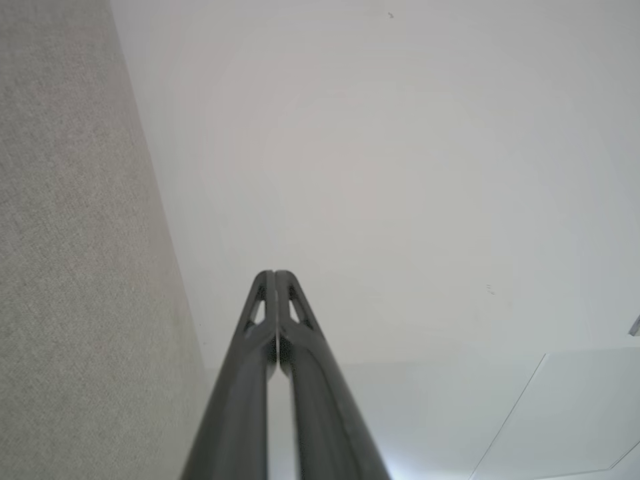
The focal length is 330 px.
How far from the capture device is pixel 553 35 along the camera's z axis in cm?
50.8

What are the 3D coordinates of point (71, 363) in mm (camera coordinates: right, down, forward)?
(-168, 84, 204)

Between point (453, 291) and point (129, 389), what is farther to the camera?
point (453, 291)

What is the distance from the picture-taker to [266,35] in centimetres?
48.2

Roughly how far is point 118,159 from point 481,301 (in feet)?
2.487

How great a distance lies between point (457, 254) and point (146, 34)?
27.07 inches

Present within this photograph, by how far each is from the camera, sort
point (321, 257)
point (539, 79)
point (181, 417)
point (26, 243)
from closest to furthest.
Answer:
point (26, 243) → point (181, 417) → point (539, 79) → point (321, 257)

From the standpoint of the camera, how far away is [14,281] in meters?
0.160

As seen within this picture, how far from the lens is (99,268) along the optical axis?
0.787 feet

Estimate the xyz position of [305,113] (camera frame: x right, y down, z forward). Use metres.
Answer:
(-0.025, -0.214, 0.549)

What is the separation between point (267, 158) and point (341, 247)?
242 mm

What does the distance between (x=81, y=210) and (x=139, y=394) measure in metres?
0.187

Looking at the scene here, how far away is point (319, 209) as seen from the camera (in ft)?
2.120

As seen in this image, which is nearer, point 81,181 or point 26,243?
point 26,243

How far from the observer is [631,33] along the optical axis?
1.687 ft

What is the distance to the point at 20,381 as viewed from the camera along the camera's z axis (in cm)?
16.2

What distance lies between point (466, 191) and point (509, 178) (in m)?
0.073

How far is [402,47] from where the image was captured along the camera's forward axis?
1.668 ft

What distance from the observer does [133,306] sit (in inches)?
11.47

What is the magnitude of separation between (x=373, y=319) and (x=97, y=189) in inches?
27.28

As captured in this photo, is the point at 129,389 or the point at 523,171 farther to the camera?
the point at 523,171

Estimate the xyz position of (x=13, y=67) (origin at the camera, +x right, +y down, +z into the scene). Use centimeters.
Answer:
(-17.8, -10.1, 16.3)

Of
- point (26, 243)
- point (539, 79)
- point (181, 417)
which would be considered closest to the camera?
point (26, 243)
